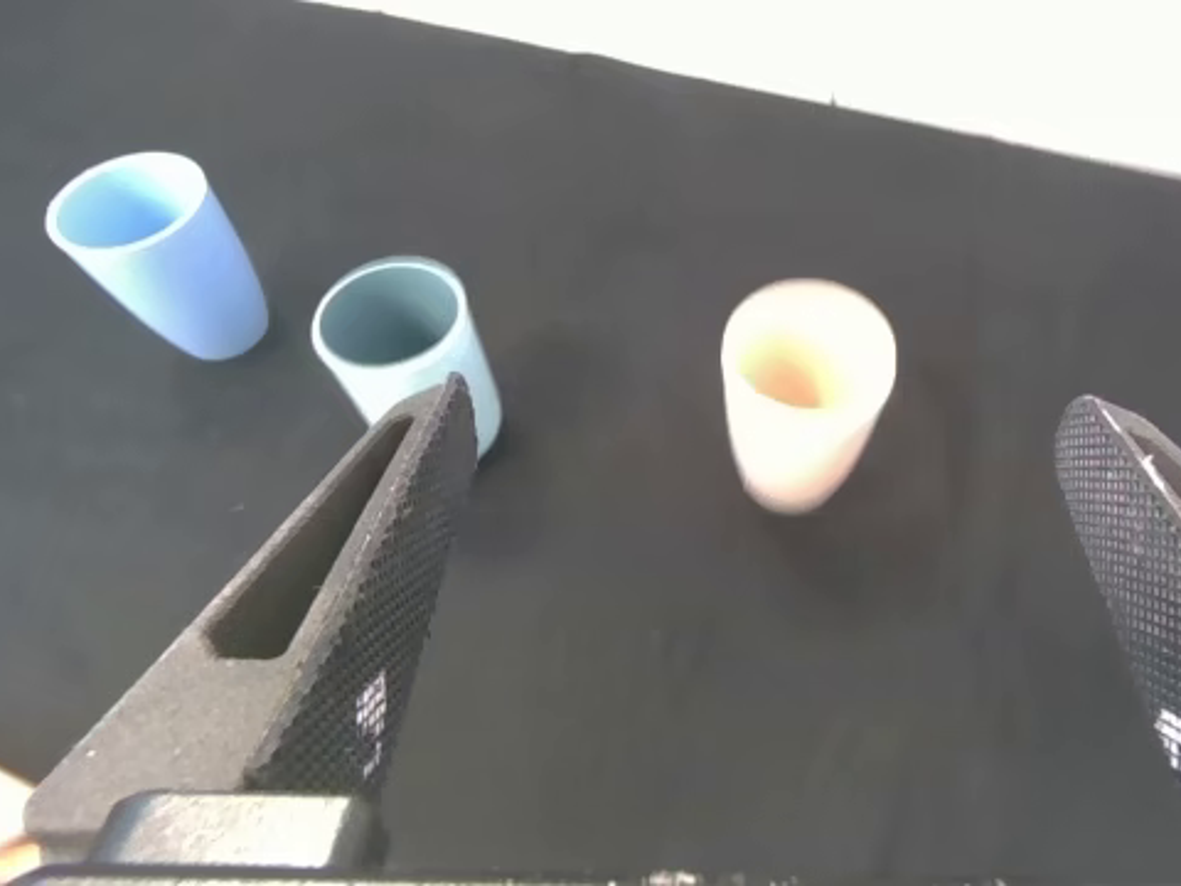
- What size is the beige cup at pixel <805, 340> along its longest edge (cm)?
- 12.2 centimetres.
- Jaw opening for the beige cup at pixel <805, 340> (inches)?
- 2.8 inches.
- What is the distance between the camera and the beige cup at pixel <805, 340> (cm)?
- 40.2 centimetres.
